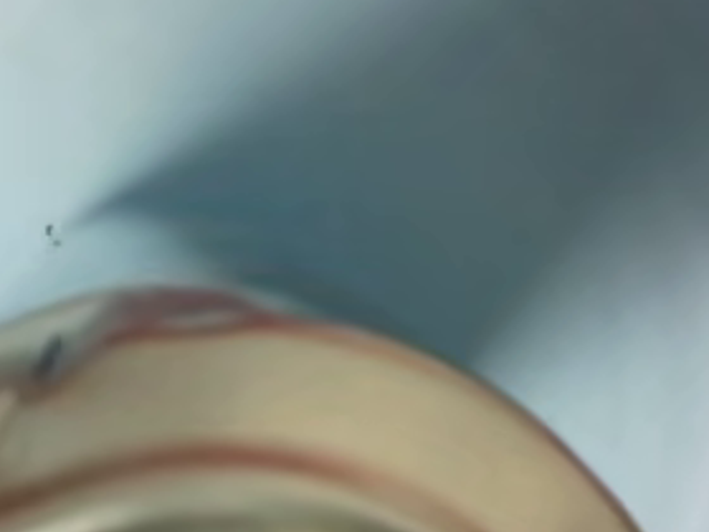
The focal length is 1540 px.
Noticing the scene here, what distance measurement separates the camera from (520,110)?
23.9cm

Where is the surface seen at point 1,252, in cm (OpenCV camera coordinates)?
(-5.5, -0.2, 23.6)

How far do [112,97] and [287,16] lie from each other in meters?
0.029

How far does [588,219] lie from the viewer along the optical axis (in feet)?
0.798

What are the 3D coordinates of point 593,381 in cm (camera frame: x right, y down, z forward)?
(3.8, 1.8, 24.9)

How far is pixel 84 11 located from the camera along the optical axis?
22.9cm

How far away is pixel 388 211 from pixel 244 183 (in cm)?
2.3

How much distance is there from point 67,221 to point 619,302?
0.087m

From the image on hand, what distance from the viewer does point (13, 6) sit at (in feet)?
0.746

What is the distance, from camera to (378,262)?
0.793 feet

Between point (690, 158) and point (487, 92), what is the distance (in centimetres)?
3.2

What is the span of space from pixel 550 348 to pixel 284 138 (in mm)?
54

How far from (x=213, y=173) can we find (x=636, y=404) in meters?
0.076

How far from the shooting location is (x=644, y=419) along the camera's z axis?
25.0cm

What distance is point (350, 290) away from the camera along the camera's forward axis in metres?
0.241

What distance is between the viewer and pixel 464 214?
9.51 inches

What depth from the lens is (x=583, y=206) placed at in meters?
0.243

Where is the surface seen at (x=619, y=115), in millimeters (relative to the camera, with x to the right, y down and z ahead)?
(40, -22, 240)
